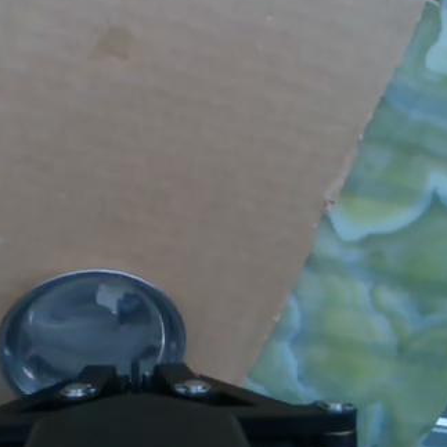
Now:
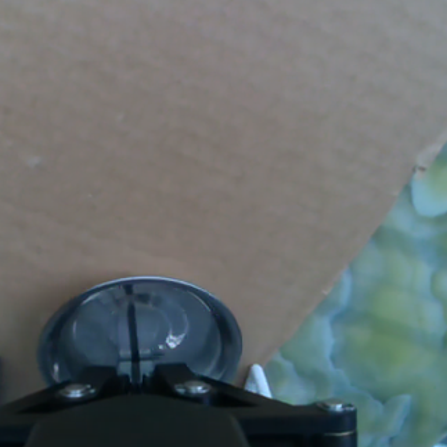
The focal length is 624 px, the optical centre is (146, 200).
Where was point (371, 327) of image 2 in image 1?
[327, 345]
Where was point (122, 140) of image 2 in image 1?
[68, 214]
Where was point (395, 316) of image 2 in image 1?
[346, 332]
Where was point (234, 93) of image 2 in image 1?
[154, 163]
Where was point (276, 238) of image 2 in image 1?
[219, 278]
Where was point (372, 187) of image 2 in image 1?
[293, 223]
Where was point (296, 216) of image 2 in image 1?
[232, 257]
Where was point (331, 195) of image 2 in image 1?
[258, 235]
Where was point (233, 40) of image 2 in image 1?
[143, 123]
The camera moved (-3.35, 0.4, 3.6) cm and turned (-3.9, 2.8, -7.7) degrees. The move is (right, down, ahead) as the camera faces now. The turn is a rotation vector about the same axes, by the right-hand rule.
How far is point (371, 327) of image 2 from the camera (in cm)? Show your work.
In image 1: (327, 345)
Lens distortion: small
Without the rotation = (327, 345) rotated by (3.9, -2.8, 7.7) degrees = (275, 320)
Disparity in x = 275 - 371 = -96 px
Pixels from centre = 275 - 146 = 129 px
Depth = (focal length × move right - pixels from centre × move ahead) / disparity = (624 × (-3.35) - 129 × 3.6) / (-96) = (-2090.4 - 464.4) / (-96) = -2554.8 / (-96) = 26.6 cm
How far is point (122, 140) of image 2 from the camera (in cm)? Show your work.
In image 1: (68, 214)
Lens distortion: small
Without the rotation = (68, 214) rotated by (3.9, -2.8, 7.7) degrees = (38, 159)
Disparity in x = 38 - 122 = -84 px
Pixels from centre = 38 - 146 = -108 px
Depth = (focal length × move right - pixels from centre × move ahead) / disparity = (624 × (-3.35) - (-108) × 3.6) / (-84) = (-2090.4 - (-388.8)) / (-84) = -1701.6 / (-84) = 20.3 cm
